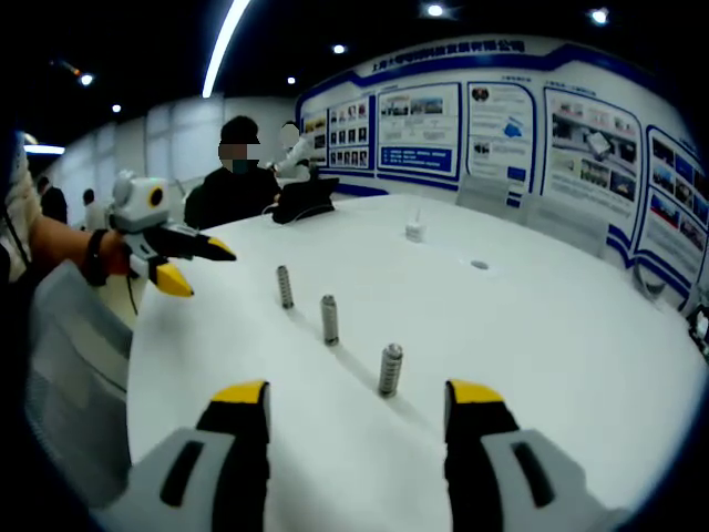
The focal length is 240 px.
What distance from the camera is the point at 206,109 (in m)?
2.777

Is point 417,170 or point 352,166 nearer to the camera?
point 417,170

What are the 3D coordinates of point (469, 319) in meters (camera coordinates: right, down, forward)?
(0.143, 0.059, 0.275)

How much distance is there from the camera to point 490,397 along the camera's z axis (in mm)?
75

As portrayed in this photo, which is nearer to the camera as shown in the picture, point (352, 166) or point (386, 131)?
point (386, 131)

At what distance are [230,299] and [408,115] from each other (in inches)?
105.85

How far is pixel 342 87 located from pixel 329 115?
1.917ft

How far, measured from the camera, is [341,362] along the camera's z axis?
0.218 metres

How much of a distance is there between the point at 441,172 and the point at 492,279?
7.022ft

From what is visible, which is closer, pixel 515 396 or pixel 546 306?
pixel 515 396

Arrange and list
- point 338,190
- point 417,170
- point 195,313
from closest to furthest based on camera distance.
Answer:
point 195,313, point 417,170, point 338,190

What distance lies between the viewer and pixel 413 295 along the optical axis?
32.8cm

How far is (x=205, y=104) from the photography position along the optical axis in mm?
2718

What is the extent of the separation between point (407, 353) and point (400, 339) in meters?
0.021

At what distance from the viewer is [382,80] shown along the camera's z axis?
2185mm

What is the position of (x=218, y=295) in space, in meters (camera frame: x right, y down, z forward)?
(-0.218, 0.033, 0.317)

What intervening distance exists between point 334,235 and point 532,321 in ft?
1.497

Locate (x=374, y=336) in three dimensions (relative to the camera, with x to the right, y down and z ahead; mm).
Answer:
(18, 69, 252)

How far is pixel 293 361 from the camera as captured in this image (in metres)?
0.216

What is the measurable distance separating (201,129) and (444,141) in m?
4.064

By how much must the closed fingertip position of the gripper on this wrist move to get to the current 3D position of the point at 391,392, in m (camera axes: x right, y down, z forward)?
(0.024, 0.039, 0.053)

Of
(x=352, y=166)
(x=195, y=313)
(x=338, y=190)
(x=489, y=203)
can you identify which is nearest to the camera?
(x=195, y=313)

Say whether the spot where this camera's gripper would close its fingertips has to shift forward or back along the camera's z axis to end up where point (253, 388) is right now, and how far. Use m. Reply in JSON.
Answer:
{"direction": "back", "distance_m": 0.034}

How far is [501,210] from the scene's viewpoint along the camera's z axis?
1541 millimetres

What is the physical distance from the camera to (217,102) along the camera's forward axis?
2845mm

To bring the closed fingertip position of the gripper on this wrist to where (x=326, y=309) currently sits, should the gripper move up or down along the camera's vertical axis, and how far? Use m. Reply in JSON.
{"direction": "up", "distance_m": 0.028}

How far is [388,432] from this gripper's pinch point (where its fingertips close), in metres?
0.069
